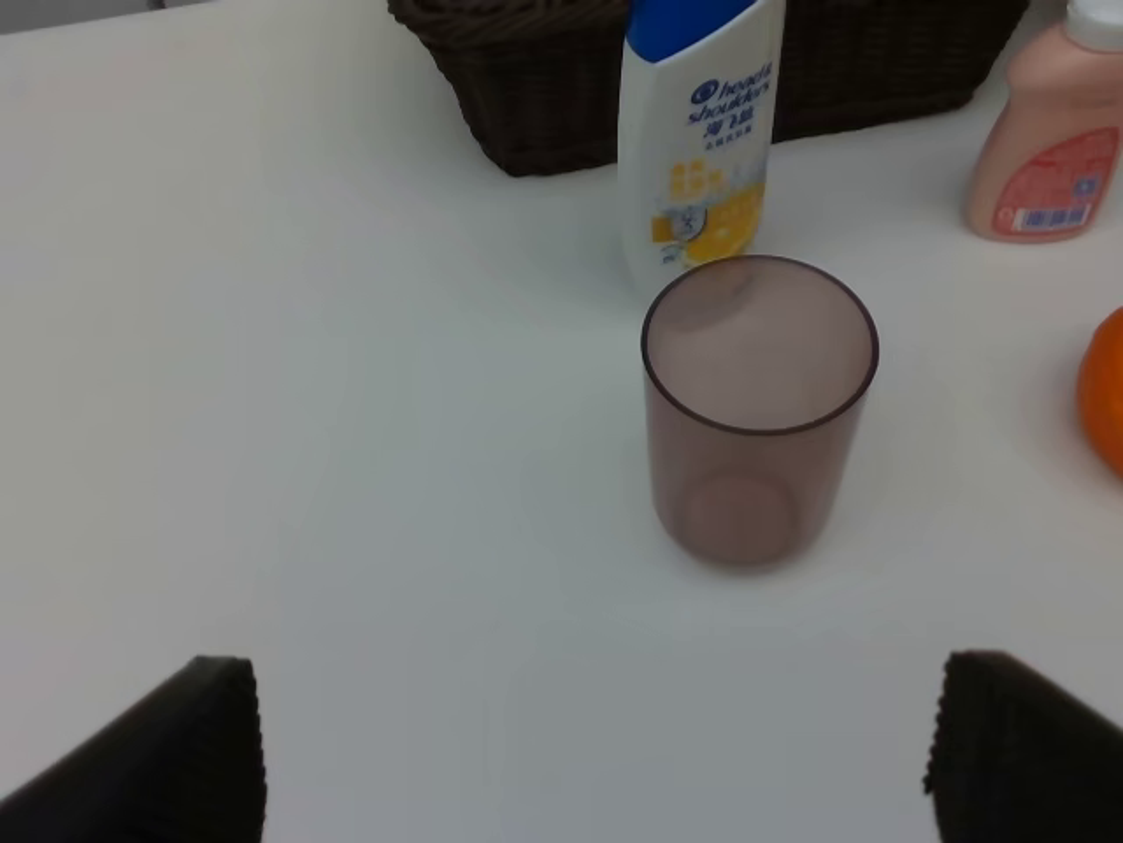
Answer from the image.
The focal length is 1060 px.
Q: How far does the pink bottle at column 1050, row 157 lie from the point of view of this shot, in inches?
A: ~17.3in
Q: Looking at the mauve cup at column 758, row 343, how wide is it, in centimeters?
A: ~6.6cm
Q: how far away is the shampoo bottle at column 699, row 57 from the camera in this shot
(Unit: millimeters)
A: ~343mm
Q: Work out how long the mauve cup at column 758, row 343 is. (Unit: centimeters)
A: ~10.8cm
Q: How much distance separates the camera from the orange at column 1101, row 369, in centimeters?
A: ~38.9cm
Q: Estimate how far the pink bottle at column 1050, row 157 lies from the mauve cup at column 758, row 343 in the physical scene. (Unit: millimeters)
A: ~173mm
